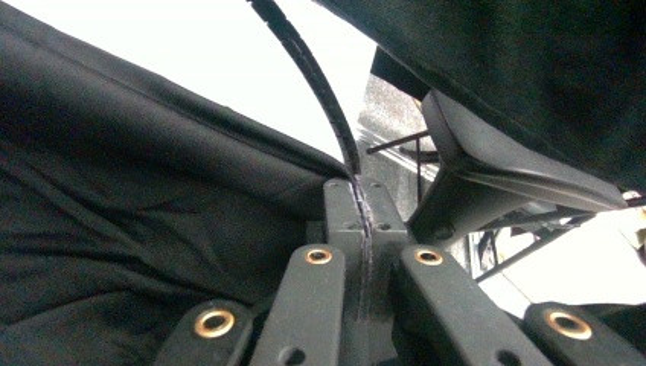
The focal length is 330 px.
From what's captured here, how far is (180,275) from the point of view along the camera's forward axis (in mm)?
141

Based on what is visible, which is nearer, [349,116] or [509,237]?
[349,116]

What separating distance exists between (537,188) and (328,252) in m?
0.256

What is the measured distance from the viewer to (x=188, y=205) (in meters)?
0.154

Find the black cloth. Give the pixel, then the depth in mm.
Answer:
(153, 229), 147 mm

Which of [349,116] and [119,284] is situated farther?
[349,116]

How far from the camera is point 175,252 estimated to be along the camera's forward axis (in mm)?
147

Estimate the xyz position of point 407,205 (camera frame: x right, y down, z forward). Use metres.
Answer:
(0.322, 0.083, 1.262)

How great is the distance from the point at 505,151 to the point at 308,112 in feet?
0.483

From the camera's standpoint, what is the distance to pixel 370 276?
0.088 m

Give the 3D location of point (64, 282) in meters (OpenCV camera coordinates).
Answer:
(-0.088, 0.034, 0.112)

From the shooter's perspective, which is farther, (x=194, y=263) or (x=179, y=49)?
(x=179, y=49)

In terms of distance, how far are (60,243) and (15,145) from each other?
0.046m

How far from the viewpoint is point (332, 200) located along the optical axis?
10.8cm

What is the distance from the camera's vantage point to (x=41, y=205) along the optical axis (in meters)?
0.126

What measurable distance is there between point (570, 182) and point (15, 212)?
0.352 m

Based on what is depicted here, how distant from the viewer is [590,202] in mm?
311

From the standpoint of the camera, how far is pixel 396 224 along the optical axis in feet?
0.291
